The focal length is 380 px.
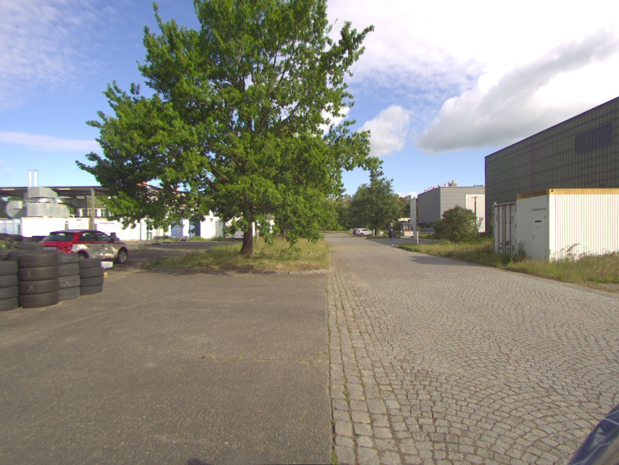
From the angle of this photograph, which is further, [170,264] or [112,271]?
[170,264]

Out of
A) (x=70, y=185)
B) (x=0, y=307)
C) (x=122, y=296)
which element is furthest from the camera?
(x=70, y=185)

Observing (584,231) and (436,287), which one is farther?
(584,231)

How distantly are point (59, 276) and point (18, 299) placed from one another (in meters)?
0.90

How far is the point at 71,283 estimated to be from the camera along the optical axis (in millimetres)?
8352

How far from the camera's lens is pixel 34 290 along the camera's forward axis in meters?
7.43

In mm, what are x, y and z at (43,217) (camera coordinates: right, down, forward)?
(-33587, -1764, 48249)

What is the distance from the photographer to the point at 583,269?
38.0ft

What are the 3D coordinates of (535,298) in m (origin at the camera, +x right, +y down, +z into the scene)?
(4.67, 1.30, 7.99)

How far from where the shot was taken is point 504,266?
14.5 meters

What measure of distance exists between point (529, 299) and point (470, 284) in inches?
86.0

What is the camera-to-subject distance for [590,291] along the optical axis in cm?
885

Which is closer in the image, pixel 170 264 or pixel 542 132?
pixel 170 264

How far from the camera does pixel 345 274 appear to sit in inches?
521

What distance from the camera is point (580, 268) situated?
462 inches

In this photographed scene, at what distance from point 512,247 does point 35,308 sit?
17070mm

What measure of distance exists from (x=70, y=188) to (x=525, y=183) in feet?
189

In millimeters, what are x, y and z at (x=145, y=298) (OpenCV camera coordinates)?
(-3524, 1350, 8219)

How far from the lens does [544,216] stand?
14343 mm

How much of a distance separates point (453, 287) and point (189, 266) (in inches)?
358

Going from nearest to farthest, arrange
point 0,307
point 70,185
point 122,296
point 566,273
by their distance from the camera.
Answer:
point 0,307
point 122,296
point 566,273
point 70,185

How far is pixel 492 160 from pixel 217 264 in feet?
146

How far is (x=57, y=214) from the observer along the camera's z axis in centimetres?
5140
